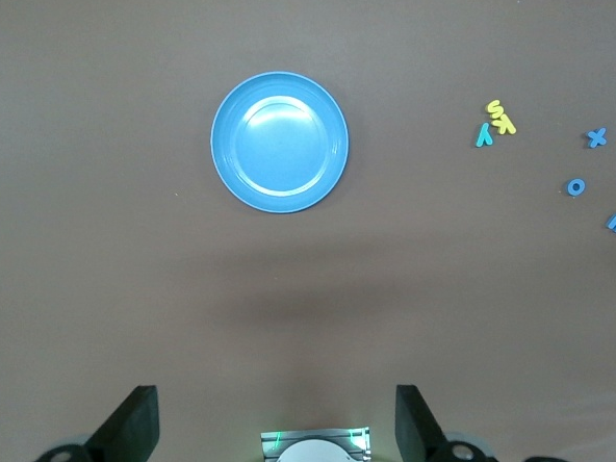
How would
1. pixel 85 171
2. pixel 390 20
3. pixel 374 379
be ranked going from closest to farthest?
pixel 390 20 < pixel 85 171 < pixel 374 379

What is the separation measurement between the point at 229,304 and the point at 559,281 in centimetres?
53.3

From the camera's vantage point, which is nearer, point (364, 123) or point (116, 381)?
point (364, 123)

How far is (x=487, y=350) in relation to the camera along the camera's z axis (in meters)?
0.67

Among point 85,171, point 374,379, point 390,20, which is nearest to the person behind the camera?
point 390,20

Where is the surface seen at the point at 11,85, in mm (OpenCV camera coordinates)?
(-435, -213, 588)

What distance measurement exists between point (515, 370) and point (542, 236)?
9.23 inches

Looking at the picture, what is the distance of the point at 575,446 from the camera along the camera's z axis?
2.322 ft

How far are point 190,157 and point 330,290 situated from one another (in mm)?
300

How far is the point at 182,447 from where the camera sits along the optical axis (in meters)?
0.72

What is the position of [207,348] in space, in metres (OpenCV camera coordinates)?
(-0.170, 0.198, 0.675)

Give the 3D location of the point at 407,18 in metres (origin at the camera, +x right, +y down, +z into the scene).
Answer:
(0.137, -0.294, 0.564)

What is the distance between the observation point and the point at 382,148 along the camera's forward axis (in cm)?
60.2

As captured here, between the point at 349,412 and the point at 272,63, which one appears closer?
the point at 272,63

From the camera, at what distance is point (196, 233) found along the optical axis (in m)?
0.63

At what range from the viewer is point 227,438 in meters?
0.71

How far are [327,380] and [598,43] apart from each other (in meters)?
0.65

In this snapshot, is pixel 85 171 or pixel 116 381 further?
pixel 116 381

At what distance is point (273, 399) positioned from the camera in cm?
69.5

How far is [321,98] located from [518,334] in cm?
49.6

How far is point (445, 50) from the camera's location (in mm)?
572

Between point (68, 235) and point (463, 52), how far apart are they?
2.159 feet

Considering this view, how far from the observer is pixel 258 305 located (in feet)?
2.15
